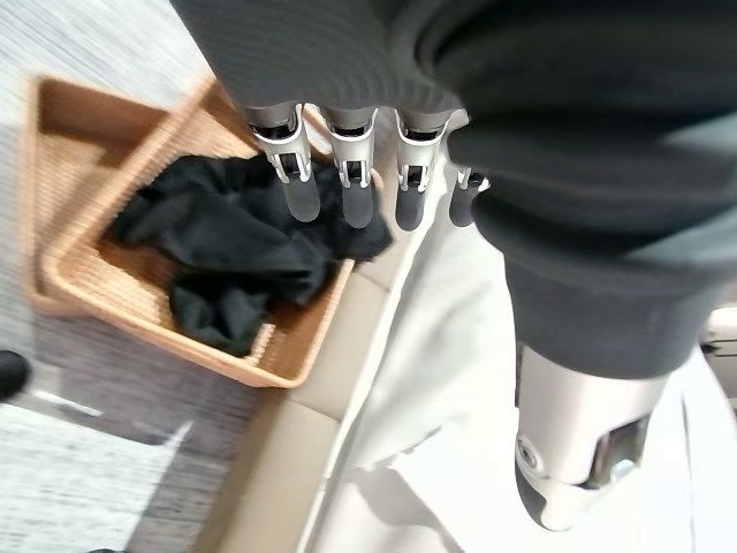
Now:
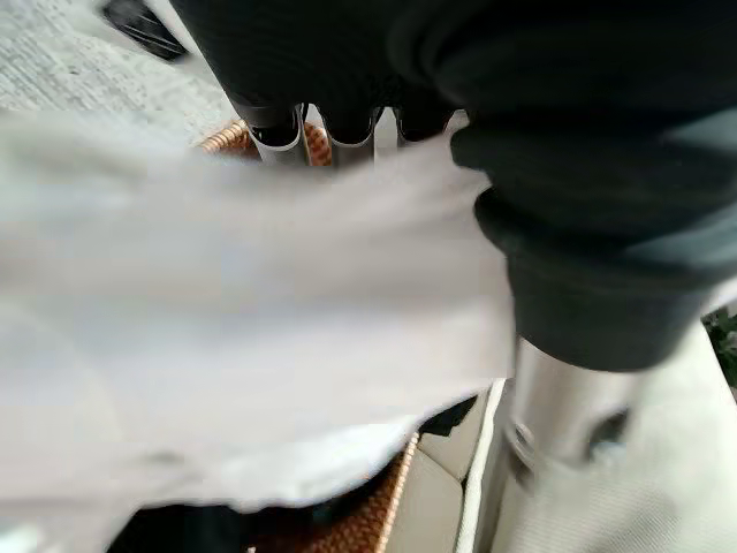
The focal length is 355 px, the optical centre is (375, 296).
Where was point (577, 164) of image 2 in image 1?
on the gripper
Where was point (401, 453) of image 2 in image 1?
[344, 272]
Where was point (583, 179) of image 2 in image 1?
on the gripper
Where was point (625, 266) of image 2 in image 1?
on the gripper
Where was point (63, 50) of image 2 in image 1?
[78, 18]
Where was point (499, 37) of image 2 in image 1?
on the gripper
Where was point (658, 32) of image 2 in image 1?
on the gripper
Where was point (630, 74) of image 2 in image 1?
on the gripper
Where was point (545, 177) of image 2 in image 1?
on the gripper
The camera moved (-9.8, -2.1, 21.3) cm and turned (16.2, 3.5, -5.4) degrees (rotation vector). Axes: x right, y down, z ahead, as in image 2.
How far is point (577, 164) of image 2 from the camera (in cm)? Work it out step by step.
Same point in image 1: it moves with the camera, so can't triangulate
Estimated depth ≈ 4.8 cm
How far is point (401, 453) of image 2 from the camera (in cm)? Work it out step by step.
Same point in image 1: (344, 272)
Lens distortion: small
Corrected for the turn = (344, 272) rotated by (-16.2, -3.5, 5.4) degrees = (319, 370)
Parallax in y = 370 - 453 = -83 px
Pixels from centre = 370 - 296 = 74 px
Depth = (focal length * move down - pixels from centre * move ahead) / parallax = (355 * (-2.1) - 74 * 21.3) / (-83) = (-745.5 - 1576.2) / (-83) = -2321.7 / (-83) = 28.0 cm
